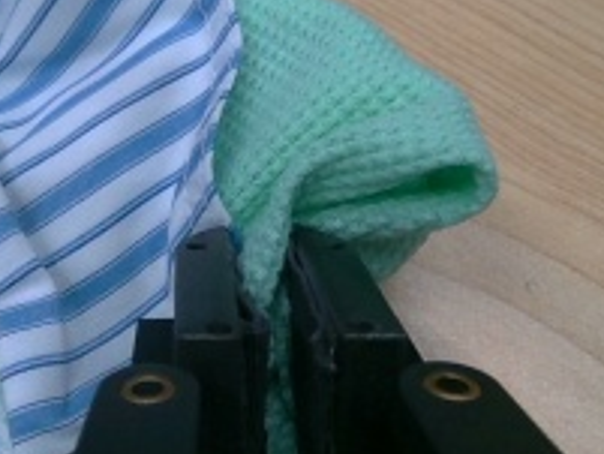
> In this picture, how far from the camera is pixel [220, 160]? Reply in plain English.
Maybe 10.5 centimetres.
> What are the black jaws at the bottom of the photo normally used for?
gripping and holding things
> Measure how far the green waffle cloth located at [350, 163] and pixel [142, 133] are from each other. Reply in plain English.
I get 3.5 centimetres.
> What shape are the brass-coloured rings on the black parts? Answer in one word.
round
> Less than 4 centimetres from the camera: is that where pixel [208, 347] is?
No
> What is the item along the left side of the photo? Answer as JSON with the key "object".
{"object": "striped cloth"}
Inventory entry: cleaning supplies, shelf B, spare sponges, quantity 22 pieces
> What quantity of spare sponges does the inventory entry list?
22 pieces
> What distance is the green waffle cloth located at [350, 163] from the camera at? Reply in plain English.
9.7 centimetres, roughly.
